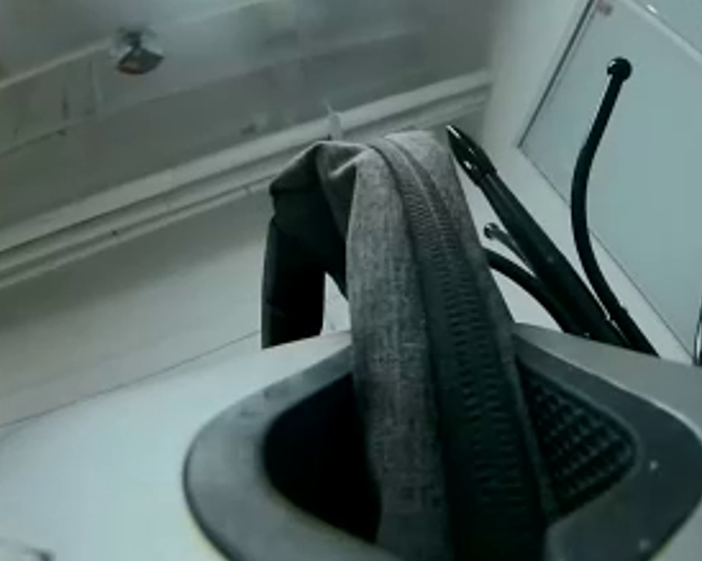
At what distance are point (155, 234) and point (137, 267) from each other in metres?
0.20

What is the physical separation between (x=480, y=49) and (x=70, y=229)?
7.263 feet

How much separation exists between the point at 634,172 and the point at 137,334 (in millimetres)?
2373

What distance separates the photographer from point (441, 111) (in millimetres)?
1857

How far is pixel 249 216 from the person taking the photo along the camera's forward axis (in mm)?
2089

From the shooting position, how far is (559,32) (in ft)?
3.97

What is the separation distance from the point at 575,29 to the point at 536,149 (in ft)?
2.34

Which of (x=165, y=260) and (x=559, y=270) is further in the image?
(x=165, y=260)

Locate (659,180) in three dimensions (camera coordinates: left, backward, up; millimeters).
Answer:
(-1193, -1175, 310)

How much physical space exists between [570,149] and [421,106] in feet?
2.58

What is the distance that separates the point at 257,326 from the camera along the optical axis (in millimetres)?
1917

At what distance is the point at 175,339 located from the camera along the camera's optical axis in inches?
74.92

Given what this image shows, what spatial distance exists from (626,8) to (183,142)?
2262 millimetres

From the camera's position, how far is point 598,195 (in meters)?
1.52

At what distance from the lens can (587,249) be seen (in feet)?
0.89

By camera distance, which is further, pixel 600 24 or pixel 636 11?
pixel 600 24

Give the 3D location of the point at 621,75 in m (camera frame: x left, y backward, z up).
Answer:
(-0.215, -0.226, 0.151)

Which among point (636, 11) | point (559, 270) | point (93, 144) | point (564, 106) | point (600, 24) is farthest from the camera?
point (93, 144)

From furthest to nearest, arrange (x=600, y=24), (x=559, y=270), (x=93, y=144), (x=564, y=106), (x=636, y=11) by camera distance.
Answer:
1. (x=93, y=144)
2. (x=564, y=106)
3. (x=600, y=24)
4. (x=636, y=11)
5. (x=559, y=270)

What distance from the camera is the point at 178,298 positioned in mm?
1964

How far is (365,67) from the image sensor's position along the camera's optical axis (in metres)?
2.03

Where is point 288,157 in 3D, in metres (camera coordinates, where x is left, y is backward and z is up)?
(0.302, -1.728, 0.549)

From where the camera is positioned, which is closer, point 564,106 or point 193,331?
point 564,106
